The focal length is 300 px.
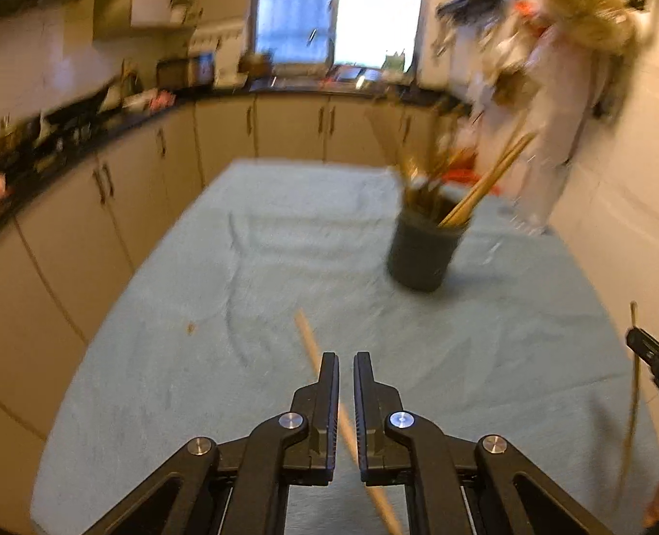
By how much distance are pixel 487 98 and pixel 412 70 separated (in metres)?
0.771

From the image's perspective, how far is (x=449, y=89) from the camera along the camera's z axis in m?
1.522

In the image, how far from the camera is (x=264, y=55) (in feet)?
4.714

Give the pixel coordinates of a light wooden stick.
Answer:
[344,426]

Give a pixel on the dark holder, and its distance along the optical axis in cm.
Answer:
(424,251), 30.1 cm

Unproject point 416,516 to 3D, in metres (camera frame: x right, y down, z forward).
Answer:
(0.017, 0.051, 0.043)

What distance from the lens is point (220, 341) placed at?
0.886ft

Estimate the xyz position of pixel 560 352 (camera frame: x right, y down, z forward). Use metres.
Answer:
(0.283, 0.101, 0.273)

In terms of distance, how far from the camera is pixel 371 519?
154 millimetres

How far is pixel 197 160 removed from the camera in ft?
4.970

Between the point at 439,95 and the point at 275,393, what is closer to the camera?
the point at 275,393

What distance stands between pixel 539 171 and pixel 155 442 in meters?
0.665

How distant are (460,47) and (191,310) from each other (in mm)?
1840

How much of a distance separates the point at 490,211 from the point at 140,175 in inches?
49.43

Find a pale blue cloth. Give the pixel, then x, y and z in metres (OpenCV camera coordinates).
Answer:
(262, 272), at (-0.080, 0.005, 0.349)

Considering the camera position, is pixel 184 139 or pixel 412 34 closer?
pixel 184 139

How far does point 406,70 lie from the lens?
1.595m

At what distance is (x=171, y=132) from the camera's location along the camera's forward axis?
1193mm

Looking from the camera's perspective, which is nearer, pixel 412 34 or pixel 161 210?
pixel 161 210

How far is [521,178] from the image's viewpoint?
819mm
